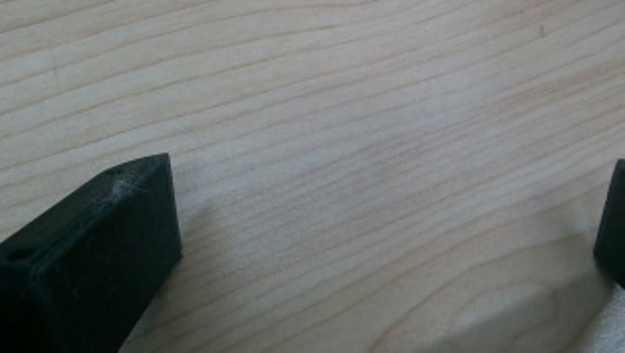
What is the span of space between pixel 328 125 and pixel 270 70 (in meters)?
0.02

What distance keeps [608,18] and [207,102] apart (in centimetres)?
11.7

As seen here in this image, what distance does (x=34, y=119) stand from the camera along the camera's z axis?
4.63 inches

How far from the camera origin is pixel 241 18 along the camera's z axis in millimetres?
126

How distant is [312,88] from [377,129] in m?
0.02

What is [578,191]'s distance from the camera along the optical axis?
3.90 inches

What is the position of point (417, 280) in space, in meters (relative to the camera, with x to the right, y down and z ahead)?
(0.023, 0.023, 0.095)

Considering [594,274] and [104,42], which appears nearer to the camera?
[594,274]

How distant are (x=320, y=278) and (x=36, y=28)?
0.360 feet

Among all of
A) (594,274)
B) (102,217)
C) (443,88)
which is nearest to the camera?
(102,217)

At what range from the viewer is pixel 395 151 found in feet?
0.35

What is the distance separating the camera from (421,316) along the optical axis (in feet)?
0.30

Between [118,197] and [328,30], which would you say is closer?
[118,197]

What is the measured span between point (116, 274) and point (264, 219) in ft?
0.12

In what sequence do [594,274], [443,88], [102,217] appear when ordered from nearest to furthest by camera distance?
[102,217] → [594,274] → [443,88]

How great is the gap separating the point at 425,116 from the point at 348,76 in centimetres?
2.4

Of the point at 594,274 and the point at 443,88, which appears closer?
the point at 594,274

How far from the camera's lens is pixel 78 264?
64 mm

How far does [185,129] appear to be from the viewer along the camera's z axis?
0.11 meters

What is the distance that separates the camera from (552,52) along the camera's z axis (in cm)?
11.4

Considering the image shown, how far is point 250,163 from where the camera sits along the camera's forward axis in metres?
0.11

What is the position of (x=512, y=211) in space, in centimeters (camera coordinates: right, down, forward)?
(4.7, 0.8, 9.9)

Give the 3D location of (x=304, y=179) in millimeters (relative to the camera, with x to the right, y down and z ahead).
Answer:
(-2, 1, 106)
